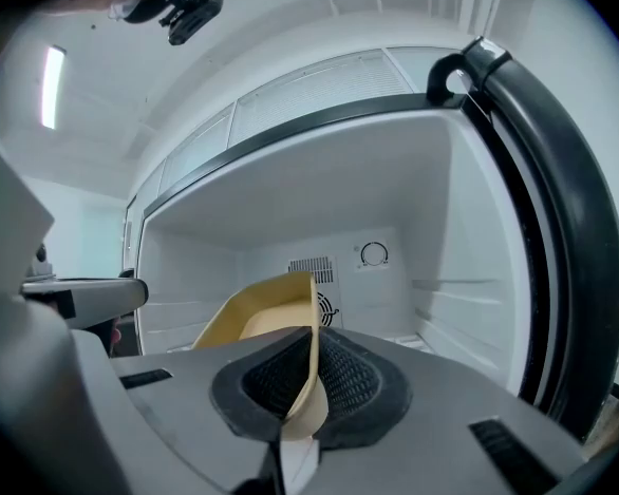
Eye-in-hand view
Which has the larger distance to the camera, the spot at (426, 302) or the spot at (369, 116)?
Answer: The spot at (426, 302).
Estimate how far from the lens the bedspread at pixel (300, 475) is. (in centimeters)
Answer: This photo doesn't show any bedspread.
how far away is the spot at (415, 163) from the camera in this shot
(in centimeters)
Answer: 11.0 centimetres.
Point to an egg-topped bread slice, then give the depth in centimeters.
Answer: I don't see any egg-topped bread slice in this image.
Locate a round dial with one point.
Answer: (374, 255)
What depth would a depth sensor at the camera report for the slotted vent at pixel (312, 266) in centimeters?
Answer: 29.7 centimetres.
